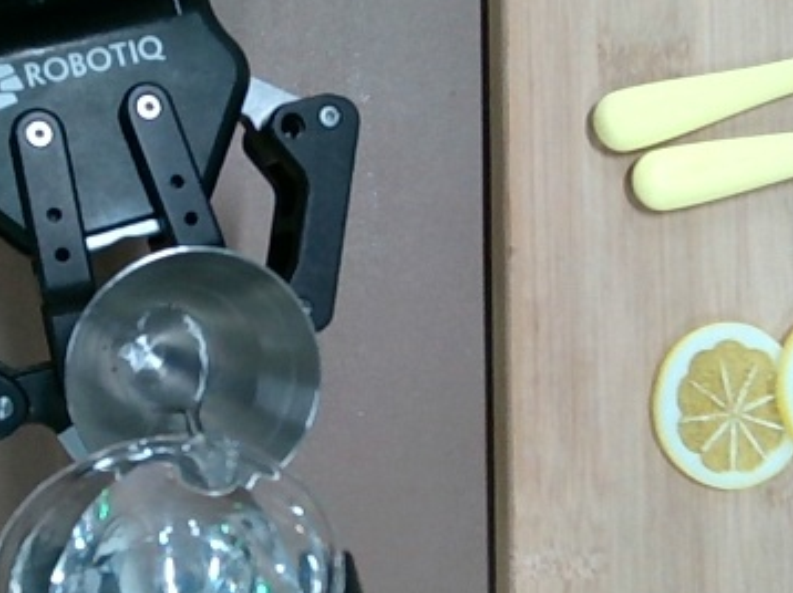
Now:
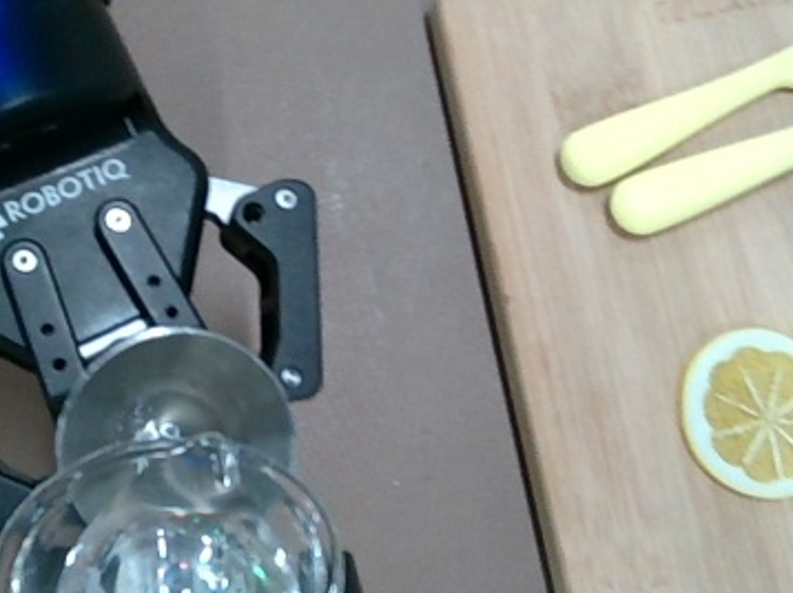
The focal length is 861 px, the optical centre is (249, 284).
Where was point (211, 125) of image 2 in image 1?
[237, 7]
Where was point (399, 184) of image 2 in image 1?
[422, 110]
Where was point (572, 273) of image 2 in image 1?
[580, 236]
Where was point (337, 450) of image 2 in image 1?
hidden
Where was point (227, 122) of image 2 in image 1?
[254, 8]
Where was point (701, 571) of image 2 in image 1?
[638, 545]
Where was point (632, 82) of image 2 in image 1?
[680, 50]
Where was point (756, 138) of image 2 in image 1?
[789, 133]
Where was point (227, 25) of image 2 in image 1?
out of view
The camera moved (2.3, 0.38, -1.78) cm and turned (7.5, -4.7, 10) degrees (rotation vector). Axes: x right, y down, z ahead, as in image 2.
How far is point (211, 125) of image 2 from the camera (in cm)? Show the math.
Same point in image 1: (237, 7)
Lens distortion: small
Without the rotation = (237, 7) rotated by (-7.5, 4.7, -10) degrees = (270, 126)
Shift in x = 270 − 211 = 59 px
Pixels from centre = 270 − 249 = 21 px
Depth = (focal length × move right − pixels from centre × move ahead) ÷ shift = (861 × 2.3 − 21 × (-1.78)) ÷ 59 = (1980.3 − (-37.38)) ÷ 59 = 2017.68 ÷ 59 = 34.2 cm
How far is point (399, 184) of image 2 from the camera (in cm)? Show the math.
Same point in image 1: (422, 110)
Lens distortion: small
Without the rotation = (422, 110) rotated by (-7.5, 4.7, -10) degrees = (469, 189)
Shift in x = 469 − 399 = 70 px
Pixels from centre = 469 − 249 = 220 px
Depth = (focal length × move right − pixels from centre × move ahead) ÷ shift = (861 × 2.3 − 220 × (-1.78)) ÷ 70 = (1980.3 − (-391.6)) ÷ 70 = 2371.9 ÷ 70 = 33.9 cm
